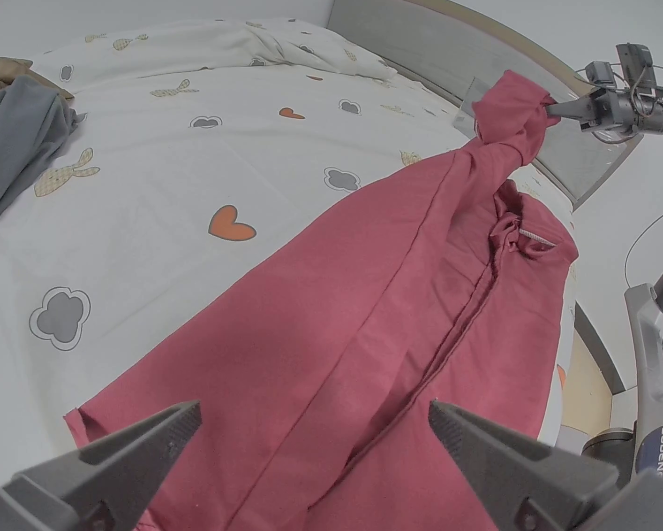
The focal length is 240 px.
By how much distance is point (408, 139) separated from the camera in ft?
1.37

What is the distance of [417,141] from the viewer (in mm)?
427

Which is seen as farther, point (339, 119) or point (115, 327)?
point (339, 119)

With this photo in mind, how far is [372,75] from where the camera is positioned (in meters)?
0.66

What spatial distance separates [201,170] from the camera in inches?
8.64

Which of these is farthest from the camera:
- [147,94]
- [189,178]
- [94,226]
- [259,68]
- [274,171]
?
[259,68]

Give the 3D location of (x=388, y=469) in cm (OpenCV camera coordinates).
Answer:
(3.5, 11.4, 10.9)

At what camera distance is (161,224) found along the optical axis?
170 millimetres

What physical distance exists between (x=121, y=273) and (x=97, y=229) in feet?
0.19

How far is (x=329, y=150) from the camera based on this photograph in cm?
30.5

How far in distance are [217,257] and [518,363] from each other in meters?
0.27

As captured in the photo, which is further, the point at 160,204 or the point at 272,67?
the point at 272,67

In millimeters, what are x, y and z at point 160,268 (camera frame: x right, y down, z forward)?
(-122, 0, 150)

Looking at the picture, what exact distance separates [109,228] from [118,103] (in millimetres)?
312

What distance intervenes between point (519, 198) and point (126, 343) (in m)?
0.48

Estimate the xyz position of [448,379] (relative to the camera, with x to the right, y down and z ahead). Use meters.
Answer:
(0.084, 0.078, 0.153)

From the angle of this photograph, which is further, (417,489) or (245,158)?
(245,158)

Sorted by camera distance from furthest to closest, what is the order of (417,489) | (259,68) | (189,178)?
1. (259,68)
2. (189,178)
3. (417,489)

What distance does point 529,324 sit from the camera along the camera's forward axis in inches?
8.40

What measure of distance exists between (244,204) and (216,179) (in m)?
0.05

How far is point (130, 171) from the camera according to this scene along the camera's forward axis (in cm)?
19.3

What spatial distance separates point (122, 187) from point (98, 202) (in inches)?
1.07

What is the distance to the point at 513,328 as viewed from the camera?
0.666 ft
